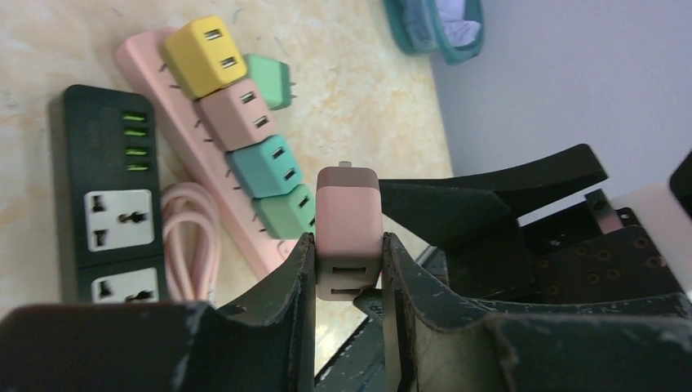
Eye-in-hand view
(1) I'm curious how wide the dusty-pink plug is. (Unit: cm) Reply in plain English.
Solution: That'd be about 2.5 centimetres.
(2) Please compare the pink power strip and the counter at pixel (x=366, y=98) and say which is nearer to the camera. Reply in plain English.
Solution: That's the pink power strip.
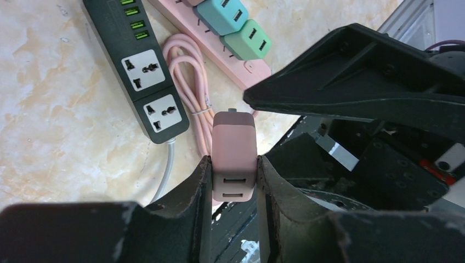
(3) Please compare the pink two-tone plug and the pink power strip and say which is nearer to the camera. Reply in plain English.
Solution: That's the pink two-tone plug.
